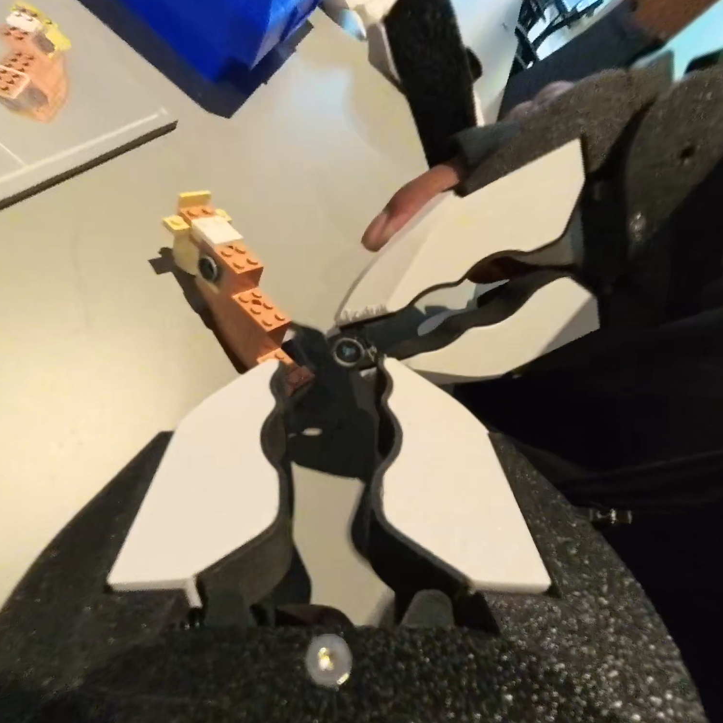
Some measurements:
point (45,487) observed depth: 4.8 inches
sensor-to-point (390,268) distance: 5.3 inches
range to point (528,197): 5.3 inches
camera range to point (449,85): 5.8 inches
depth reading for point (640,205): 5.5 inches
